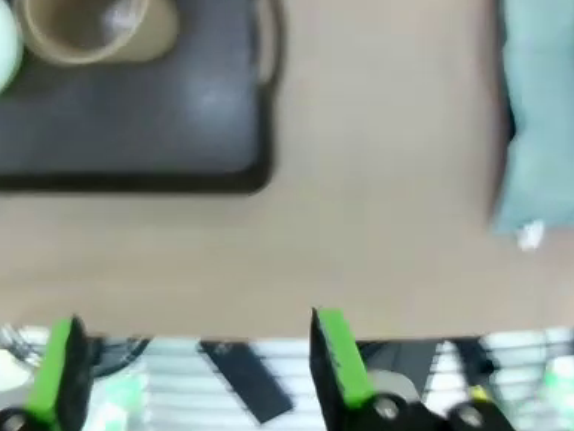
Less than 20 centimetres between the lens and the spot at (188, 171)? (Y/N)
N

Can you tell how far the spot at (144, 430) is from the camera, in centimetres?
About 72.4 centimetres

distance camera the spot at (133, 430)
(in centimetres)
About 71.4 centimetres

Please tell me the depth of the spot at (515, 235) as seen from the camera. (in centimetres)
About 52.0 centimetres

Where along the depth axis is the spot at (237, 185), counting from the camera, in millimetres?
About 487 millimetres

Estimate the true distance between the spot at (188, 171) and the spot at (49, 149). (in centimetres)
About 14.2 centimetres

